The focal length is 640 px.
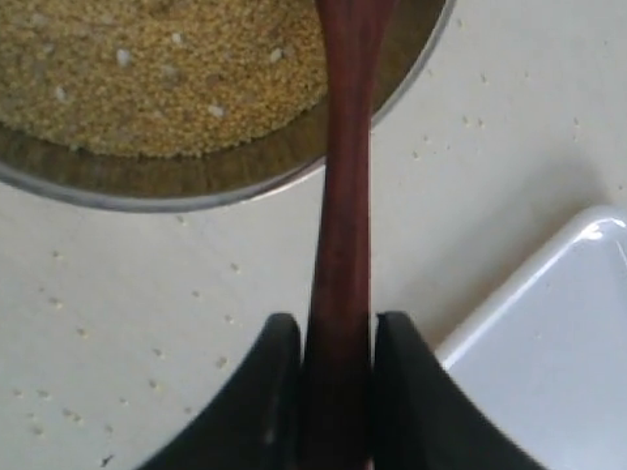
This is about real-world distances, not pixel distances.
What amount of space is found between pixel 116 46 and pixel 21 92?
2.2cm

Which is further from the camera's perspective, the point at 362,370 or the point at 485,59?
the point at 485,59

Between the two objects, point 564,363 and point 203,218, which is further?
point 564,363

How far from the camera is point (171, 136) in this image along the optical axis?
0.15m

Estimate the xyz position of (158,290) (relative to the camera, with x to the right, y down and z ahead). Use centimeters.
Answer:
(-4.8, 1.7, 20.4)

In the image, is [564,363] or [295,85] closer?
[295,85]

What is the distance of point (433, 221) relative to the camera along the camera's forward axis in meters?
0.25

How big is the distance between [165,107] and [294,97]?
0.105ft

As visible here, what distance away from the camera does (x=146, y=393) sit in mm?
212

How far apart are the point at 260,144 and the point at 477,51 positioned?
0.391 feet

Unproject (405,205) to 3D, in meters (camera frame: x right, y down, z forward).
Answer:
(0.034, -0.011, 0.239)

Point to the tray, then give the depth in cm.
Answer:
(579, 360), 30.6 cm

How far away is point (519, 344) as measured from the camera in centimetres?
28.5

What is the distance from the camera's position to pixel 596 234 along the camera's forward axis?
0.28 meters

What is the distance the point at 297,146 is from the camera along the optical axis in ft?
0.49

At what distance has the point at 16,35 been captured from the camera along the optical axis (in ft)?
0.43

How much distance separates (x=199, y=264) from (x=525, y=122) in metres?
0.14

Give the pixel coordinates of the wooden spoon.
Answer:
(344,218)

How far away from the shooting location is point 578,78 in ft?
0.86
